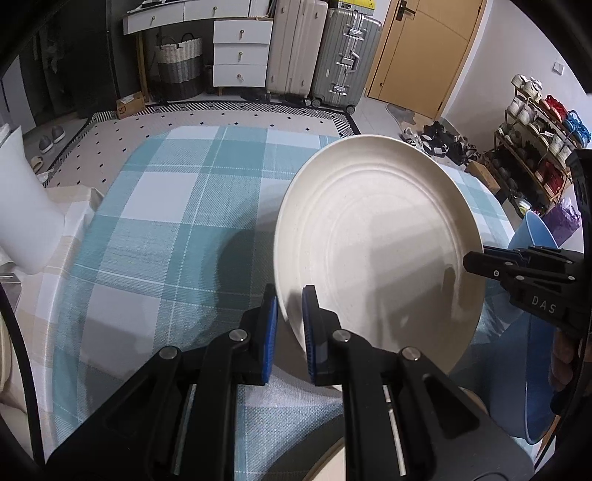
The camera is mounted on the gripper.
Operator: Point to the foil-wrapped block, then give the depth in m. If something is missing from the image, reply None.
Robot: None
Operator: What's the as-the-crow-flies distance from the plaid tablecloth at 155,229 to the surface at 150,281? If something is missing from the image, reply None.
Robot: 0.06 meters
